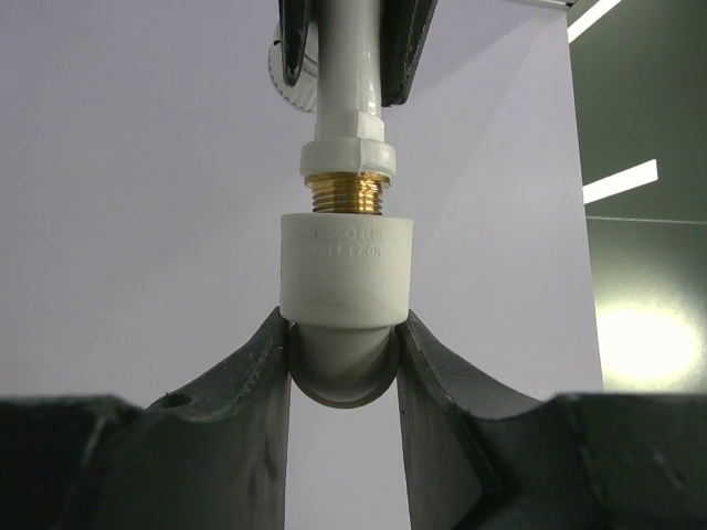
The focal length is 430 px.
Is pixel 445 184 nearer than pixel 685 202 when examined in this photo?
Yes

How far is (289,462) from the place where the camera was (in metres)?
0.586

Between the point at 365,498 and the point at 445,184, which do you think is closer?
the point at 365,498

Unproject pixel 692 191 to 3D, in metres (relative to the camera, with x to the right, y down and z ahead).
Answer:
(0.795, -0.175, 1.000)

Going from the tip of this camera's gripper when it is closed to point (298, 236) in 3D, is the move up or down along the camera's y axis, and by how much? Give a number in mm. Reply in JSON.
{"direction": "up", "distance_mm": 25}

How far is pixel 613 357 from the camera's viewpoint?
2.901 feet

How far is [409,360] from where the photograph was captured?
0.106 metres

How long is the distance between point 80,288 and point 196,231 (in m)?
0.161

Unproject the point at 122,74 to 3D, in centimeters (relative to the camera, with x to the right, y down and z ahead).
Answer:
(-32.6, -27.2, 60.8)

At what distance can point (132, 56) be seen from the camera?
0.615 metres

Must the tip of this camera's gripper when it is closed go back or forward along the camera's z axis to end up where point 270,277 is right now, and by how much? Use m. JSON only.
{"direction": "forward", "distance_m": 0.464}

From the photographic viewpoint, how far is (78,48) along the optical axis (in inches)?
23.61

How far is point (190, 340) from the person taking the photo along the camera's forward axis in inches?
22.59

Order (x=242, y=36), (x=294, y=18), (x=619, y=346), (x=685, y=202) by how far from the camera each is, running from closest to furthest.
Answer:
(x=294, y=18)
(x=242, y=36)
(x=619, y=346)
(x=685, y=202)

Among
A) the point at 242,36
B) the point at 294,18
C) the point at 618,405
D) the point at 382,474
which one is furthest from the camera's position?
the point at 242,36

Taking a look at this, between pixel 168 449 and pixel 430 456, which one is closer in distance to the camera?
pixel 168 449

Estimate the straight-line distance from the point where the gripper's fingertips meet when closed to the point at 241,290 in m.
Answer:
0.476

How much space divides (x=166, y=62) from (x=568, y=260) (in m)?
0.717

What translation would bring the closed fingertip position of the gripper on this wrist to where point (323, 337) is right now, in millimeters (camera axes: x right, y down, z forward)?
(-5, 1, -34)

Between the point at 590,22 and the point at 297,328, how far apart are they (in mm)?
1175

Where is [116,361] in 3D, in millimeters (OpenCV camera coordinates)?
(-300, 121, 548)

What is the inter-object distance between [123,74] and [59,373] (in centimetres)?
41.4

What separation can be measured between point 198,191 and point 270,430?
573 mm

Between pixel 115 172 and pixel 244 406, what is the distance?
2.022ft

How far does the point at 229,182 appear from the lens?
62.0 centimetres

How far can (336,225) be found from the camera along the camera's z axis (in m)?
0.110

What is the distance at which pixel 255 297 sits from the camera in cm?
60.4
